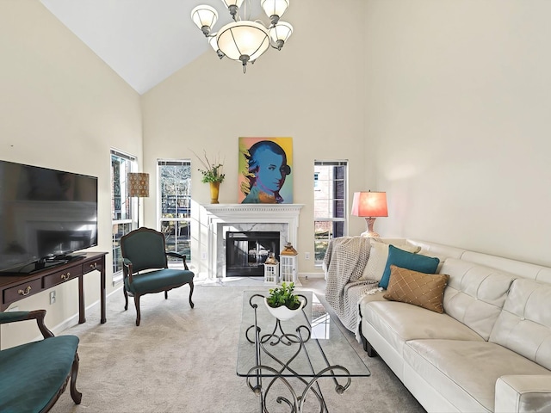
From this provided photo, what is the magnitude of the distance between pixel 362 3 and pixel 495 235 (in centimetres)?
444

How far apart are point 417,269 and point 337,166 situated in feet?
9.47

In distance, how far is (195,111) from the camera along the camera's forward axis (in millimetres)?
4867

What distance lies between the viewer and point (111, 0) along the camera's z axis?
2.97 meters

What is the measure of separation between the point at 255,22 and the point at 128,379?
2.71 metres

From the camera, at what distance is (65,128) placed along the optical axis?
9.78 ft

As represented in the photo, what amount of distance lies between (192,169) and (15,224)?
9.66 ft

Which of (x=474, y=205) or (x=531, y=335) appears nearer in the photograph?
(x=531, y=335)

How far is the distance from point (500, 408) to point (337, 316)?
2115mm

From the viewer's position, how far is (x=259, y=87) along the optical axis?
16.0 feet

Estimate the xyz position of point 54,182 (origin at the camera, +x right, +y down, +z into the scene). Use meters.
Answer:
(-1.93, -0.21, 2.51)

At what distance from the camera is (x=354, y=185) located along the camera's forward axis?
4.99 meters

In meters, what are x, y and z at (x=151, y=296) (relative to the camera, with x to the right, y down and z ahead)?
(-1.73, 1.25, 3.99)

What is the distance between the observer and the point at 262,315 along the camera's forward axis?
2.43m

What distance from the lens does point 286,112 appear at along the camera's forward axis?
4.91m

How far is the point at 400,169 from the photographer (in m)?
3.86

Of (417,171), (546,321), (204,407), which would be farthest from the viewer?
(417,171)

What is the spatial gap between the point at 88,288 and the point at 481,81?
4.60 metres

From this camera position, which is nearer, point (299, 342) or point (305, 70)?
point (299, 342)

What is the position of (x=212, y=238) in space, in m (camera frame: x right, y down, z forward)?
(-1.06, 0.54, 4.83)

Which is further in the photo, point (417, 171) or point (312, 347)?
point (417, 171)

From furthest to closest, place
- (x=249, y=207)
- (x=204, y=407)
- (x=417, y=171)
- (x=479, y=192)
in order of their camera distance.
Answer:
(x=249, y=207) > (x=417, y=171) > (x=479, y=192) > (x=204, y=407)

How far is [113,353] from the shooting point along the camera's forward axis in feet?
8.22
